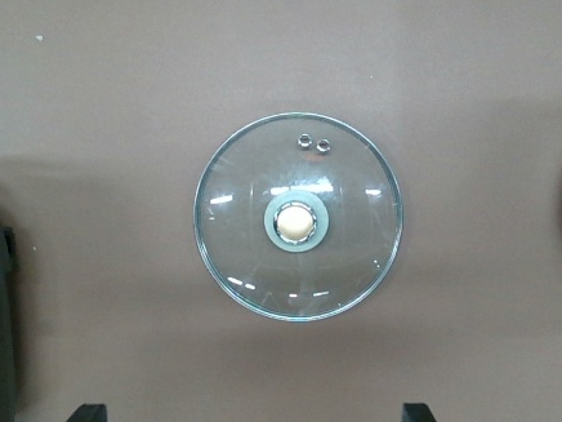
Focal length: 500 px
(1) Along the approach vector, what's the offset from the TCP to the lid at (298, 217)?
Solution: I'd say 14.1 in.
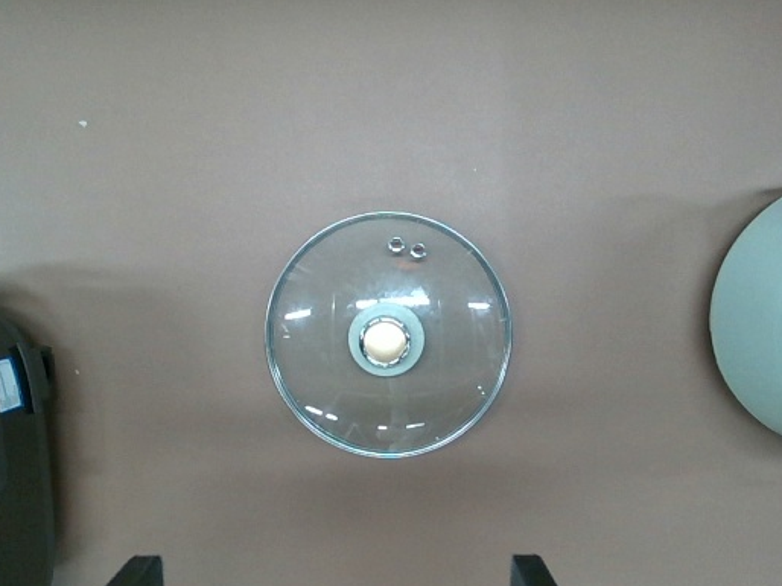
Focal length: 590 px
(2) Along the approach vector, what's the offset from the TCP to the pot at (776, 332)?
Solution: I'd say 11.4 in.
